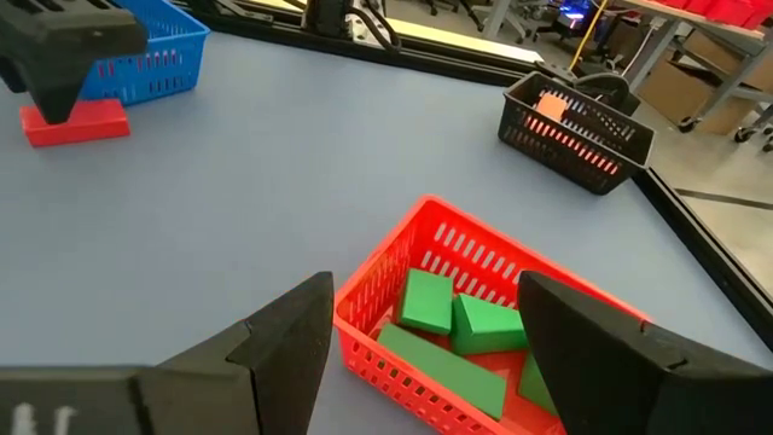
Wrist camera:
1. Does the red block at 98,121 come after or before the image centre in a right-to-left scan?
after
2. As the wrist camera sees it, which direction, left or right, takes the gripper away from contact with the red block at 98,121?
right
